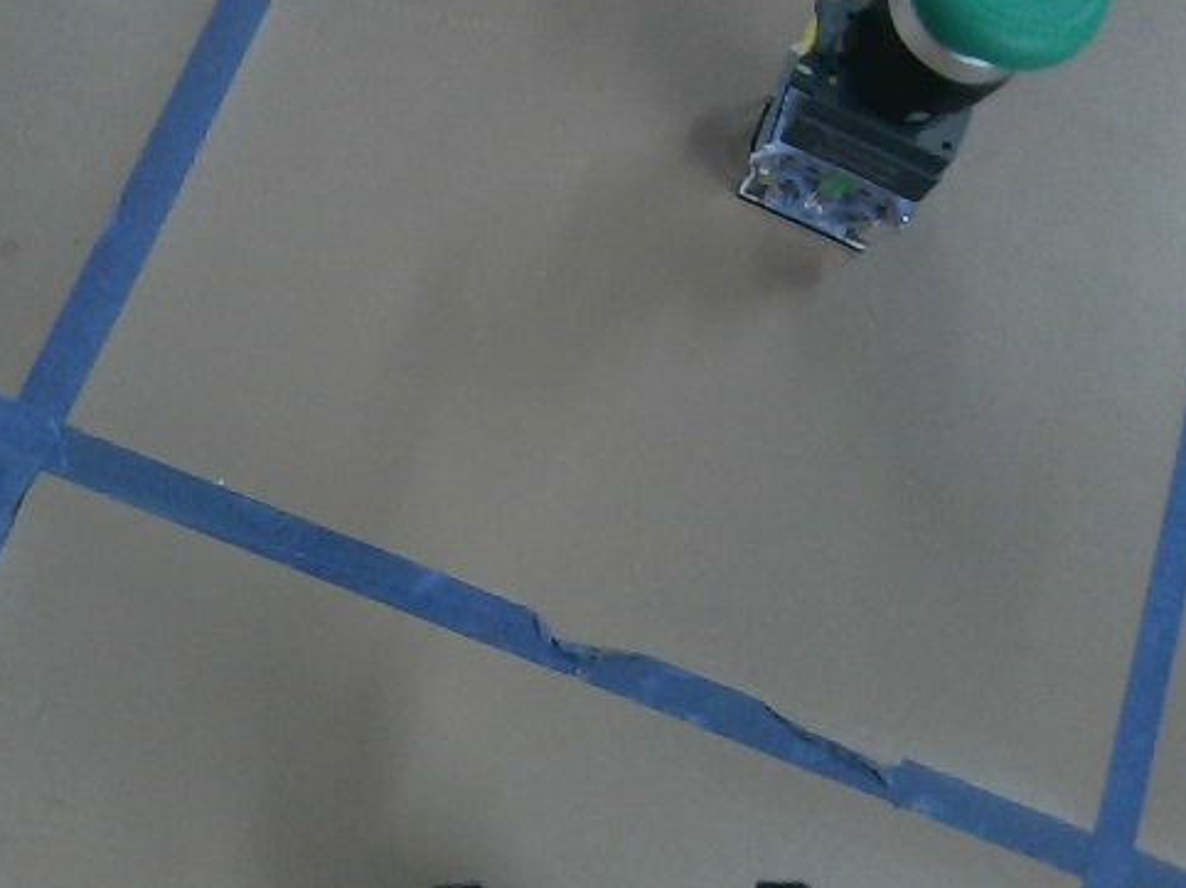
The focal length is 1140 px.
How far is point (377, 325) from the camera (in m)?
0.232
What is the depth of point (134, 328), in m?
0.223
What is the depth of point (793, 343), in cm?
24.8
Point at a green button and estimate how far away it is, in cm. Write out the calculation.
Position in the image: (1014, 13)
Edge pixels: (916, 12), (1106, 12)
Size in pixels = 1106 − 916 = 190 px
True size ≈ 3.1 cm
Depth = focal length × true size / size in pixels = 1140 × 3.1 / 190 = 18.6 cm
